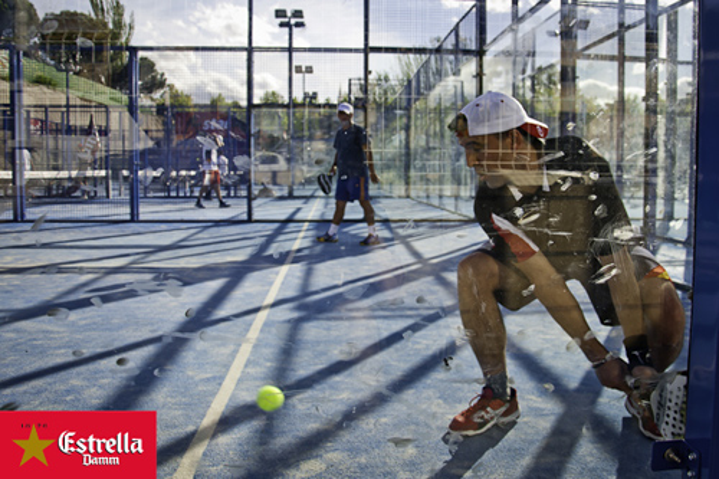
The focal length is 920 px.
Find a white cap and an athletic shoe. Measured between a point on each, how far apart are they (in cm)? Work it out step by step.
White cap: pixel (499, 117), depth ~ 250.0 cm
Athletic shoe: pixel (485, 413), depth ~ 308.5 cm
Difference in the image plane ~ 92.1 cm
Depth difference = 308.5 - 250.0 = 58.5 cm
Straight-line distance = sqrt(difference in the image plane**2 + depth difference**2) = sqrt(92.1**2 + 58.5**2) = 109.1 cm
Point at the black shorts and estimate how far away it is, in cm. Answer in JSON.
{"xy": [590, 286], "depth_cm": 256.0}
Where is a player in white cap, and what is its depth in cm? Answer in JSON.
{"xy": [550, 251], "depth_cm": 248.2}
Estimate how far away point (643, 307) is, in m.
2.517
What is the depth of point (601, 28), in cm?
256.9
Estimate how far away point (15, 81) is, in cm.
259.3
